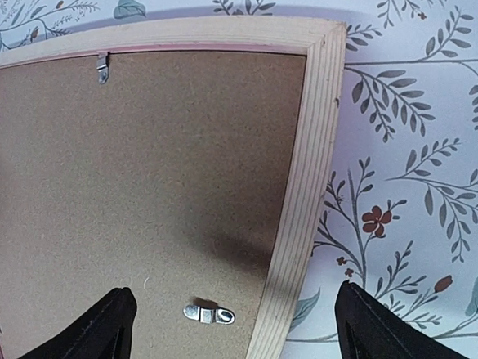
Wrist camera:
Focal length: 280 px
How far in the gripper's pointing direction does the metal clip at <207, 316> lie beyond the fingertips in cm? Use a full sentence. Looking down the gripper's axis, the fingertips are behind the metal clip at <207, 316> by 1.3 cm.
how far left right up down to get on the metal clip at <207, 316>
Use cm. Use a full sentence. In the wrist camera view, aligning the jaws with the metal clip at <207, 316> takes a move of 1.2 cm left and 2.8 cm down.
